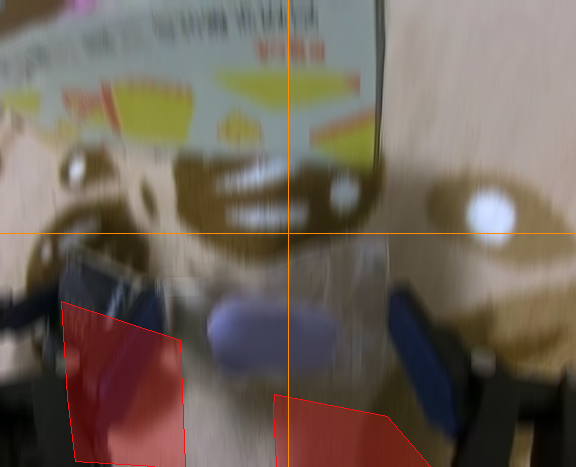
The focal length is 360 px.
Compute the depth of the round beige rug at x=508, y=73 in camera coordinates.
17.8 centimeters
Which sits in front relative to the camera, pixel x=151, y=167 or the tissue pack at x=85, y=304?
The tissue pack at x=85, y=304
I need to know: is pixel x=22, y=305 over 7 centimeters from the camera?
Yes
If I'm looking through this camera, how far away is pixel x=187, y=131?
17.0 centimeters
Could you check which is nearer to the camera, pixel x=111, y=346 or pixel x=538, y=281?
Pixel x=111, y=346
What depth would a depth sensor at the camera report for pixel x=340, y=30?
9.3 centimeters
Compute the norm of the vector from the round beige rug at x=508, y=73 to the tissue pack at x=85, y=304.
27.5 centimeters
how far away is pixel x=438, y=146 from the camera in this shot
17.4 centimeters
